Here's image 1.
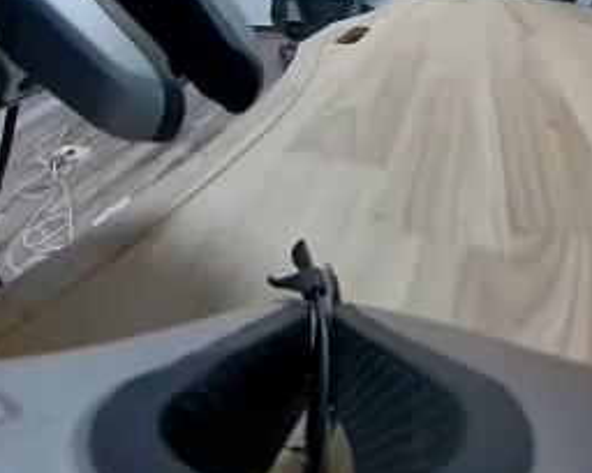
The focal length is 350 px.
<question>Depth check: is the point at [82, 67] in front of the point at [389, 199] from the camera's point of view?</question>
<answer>Yes.</answer>
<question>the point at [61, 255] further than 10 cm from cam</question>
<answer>Yes.</answer>
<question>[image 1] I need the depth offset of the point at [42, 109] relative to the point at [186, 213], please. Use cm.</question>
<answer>198.2 cm.</answer>
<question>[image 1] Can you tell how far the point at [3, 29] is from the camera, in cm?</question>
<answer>7.8 cm.</answer>
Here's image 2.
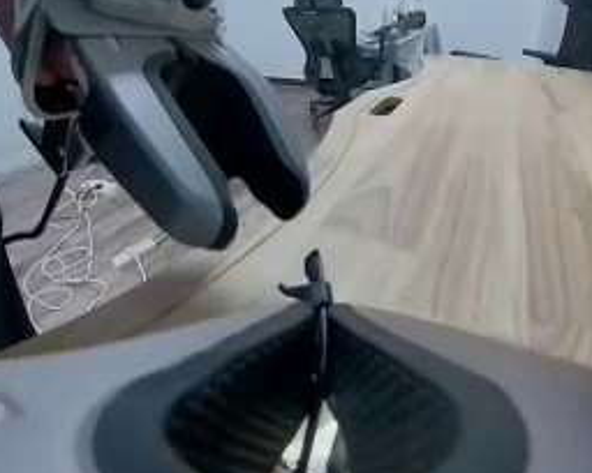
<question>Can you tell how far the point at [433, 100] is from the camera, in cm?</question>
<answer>55.3 cm.</answer>
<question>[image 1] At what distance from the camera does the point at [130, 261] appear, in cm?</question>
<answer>18.7 cm.</answer>
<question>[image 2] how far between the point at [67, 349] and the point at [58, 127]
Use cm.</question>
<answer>12.5 cm.</answer>
